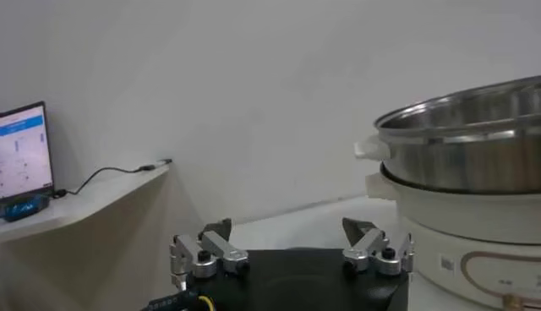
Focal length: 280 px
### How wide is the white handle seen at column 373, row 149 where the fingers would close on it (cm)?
~4.8 centimetres

